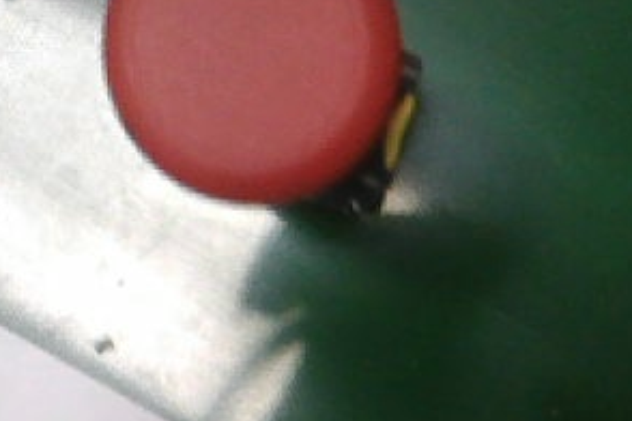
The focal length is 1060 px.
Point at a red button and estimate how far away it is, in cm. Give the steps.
Position in the image: (252, 13)
Edges: (106, 49), (400, 49)
Size in the image = 400 - 106 = 294 px
True size ≈ 2.8 cm
Depth = focal length × true size / size in the image = 1060 × 2.8 / 294 = 10.1 cm
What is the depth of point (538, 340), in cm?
20.2
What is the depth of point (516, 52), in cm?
19.9
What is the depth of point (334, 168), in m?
0.10
